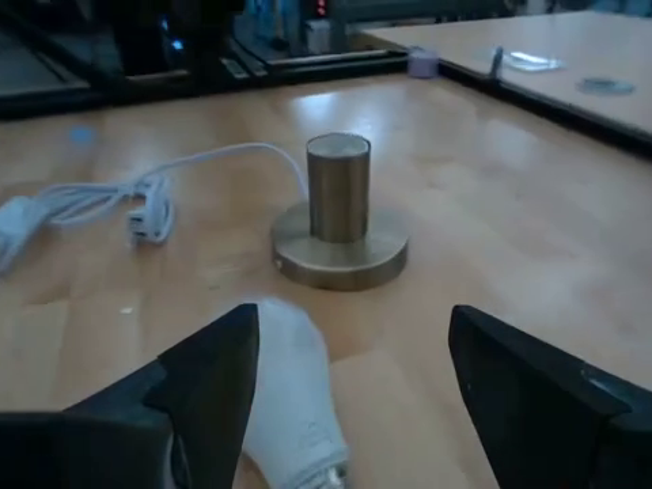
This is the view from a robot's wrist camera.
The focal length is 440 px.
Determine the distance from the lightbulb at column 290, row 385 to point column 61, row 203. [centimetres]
30.2
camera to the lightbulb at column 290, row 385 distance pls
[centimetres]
17.1
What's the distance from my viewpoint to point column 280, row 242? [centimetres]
30.4
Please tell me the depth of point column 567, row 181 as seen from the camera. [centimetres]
41.2
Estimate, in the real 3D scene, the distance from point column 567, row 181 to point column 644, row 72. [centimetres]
46.1
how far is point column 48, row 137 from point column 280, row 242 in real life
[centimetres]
40.1
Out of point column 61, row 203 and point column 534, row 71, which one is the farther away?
point column 534, row 71
